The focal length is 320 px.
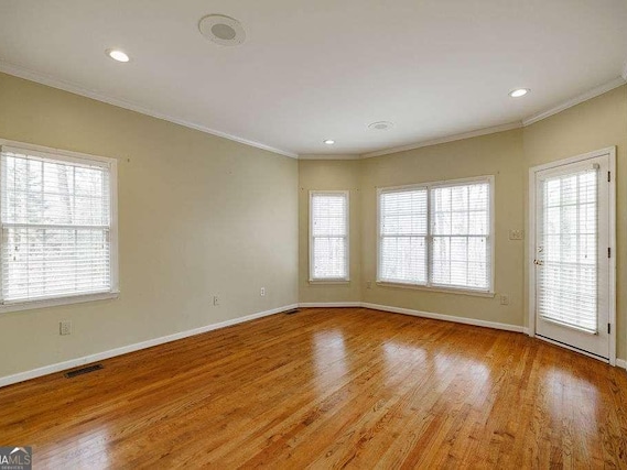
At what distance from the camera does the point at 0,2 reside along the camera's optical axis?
6.54 feet

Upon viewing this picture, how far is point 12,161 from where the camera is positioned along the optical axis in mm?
2733

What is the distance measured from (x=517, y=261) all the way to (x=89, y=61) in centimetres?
505

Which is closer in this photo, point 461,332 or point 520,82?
point 520,82

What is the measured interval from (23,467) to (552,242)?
488cm

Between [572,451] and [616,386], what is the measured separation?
1.27 meters

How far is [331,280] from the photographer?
5581 millimetres

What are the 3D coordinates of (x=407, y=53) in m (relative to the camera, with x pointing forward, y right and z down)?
(2.53, 0.75, -1.45)

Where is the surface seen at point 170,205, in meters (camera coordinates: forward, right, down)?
(3.81, -1.72, -0.36)

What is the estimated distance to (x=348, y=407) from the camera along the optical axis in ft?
7.62

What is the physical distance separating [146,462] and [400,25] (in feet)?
10.3

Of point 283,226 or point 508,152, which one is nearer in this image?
point 508,152

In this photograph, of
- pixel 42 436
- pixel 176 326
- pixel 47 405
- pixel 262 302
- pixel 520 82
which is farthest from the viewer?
pixel 262 302

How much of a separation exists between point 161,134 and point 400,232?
3.72 meters

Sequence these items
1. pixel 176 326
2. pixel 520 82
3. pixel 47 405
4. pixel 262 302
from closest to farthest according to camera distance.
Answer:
pixel 47 405 < pixel 520 82 < pixel 176 326 < pixel 262 302

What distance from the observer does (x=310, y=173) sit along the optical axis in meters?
5.61

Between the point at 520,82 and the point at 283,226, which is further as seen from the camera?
the point at 283,226

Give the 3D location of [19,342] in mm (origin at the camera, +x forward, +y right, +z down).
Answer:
(2762, -2563, 941)

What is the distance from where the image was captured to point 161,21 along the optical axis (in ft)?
7.06

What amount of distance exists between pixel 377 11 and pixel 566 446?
9.66 ft

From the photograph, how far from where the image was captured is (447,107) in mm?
3588

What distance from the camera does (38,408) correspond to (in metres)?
2.32

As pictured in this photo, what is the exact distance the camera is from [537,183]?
3.81 meters
